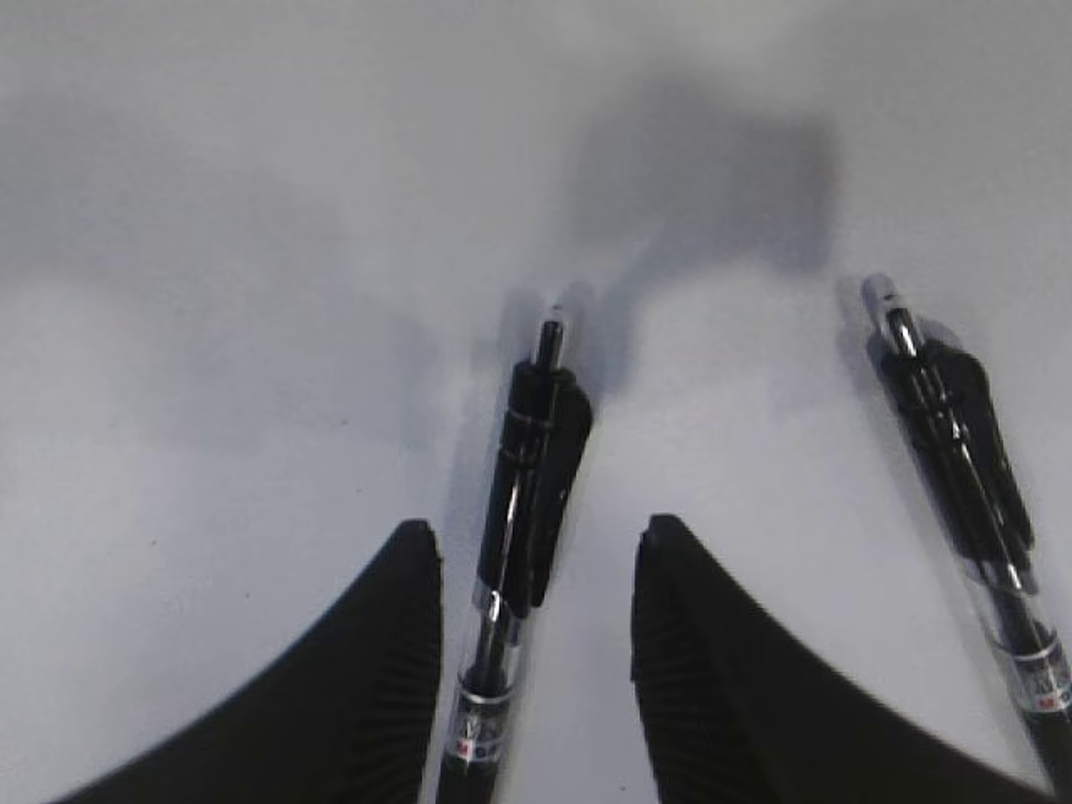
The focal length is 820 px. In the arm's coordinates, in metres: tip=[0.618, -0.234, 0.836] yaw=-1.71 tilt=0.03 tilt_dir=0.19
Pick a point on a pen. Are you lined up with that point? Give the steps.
Pen: at (940, 389)
Going straight down, the gripper lands at: (530, 446)
Offset right in the picture: about 0.073 m
Offset up in the picture: about 0.011 m
Picture right, in the arm's axes = (cos(yaw), sin(yaw)) = (cos(-1.71), sin(-1.71)) = (-0.139, -0.990)
Picture up, in the arm's axes = (-sin(yaw), cos(yaw)) = (0.990, -0.139)
Move = offset right * picture right + offset up * picture up = 0.073 * (-0.139, -0.990) + 0.011 * (0.990, -0.139) = (0.001, -0.074) m
New position = tip + move = (0.618, -0.234) + (0.001, -0.074) = (0.619, -0.308) m
Distance to move = sqrt(0.001^2 + (-0.074)^2) = 0.074 m
Lined up (within 0.02 m)? 0.074 >= 0.02, so no
